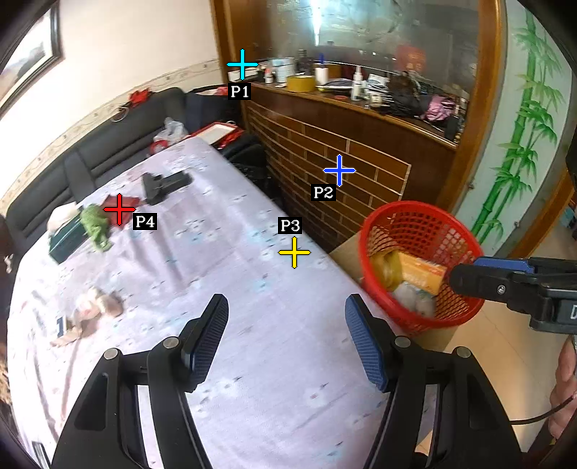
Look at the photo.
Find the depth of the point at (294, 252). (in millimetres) 312
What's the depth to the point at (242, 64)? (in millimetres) 953
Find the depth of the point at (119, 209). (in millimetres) 399
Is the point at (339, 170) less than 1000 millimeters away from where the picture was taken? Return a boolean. true
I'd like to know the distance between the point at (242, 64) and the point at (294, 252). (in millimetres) 1234
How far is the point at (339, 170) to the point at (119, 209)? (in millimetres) 665
